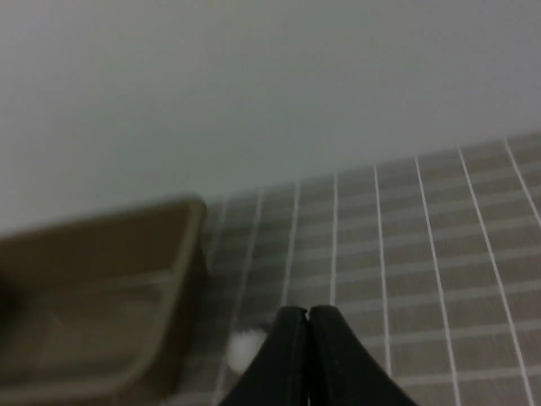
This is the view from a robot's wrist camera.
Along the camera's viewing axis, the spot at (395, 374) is 411 millimeters out.
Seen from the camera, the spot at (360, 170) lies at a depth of 653 millimeters.
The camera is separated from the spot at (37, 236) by 588 millimeters.
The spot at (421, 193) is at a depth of 582 millimeters.
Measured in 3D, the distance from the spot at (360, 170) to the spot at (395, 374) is 303 millimeters.
